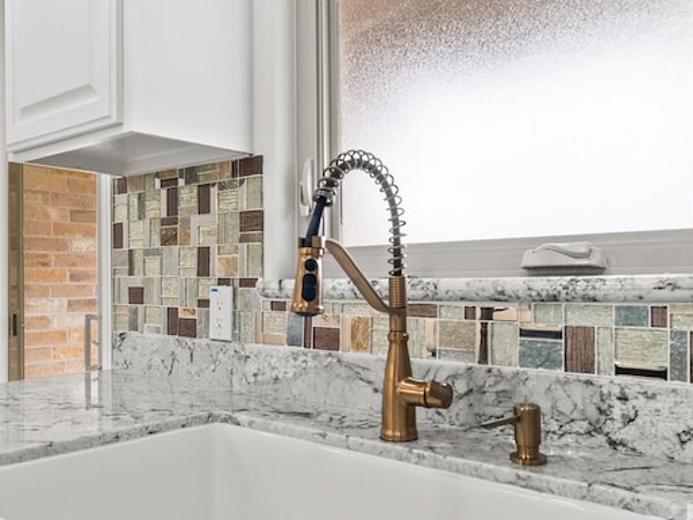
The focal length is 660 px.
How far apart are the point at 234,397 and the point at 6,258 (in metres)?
1.25

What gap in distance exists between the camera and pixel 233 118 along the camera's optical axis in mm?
1397

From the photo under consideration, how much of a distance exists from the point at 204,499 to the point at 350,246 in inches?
22.5

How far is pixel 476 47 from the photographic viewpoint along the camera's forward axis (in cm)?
123

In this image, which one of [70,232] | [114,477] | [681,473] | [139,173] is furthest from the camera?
[70,232]

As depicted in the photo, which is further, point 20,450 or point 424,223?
point 424,223

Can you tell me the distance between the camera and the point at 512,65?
118 centimetres

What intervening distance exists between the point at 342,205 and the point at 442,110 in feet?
0.99

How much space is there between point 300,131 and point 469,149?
40 cm

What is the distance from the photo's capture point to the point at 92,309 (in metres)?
2.44

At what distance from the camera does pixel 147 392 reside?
138 cm

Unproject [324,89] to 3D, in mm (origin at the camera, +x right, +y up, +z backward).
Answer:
(-47, 368, -1439)

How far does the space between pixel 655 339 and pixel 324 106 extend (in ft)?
2.76

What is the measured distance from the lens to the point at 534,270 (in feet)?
3.44

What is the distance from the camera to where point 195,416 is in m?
1.15

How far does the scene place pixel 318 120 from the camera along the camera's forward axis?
143 centimetres

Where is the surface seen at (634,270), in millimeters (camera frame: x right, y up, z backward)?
(436, -16, -999)

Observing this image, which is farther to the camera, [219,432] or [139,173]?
[139,173]

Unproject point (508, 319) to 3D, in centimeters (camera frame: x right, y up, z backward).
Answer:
(25, -9, -102)

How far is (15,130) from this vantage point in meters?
1.47

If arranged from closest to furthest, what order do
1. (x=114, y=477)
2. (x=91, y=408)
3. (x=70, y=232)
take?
(x=114, y=477) → (x=91, y=408) → (x=70, y=232)

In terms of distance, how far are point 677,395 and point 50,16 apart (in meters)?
1.34

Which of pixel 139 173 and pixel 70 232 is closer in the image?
pixel 139 173
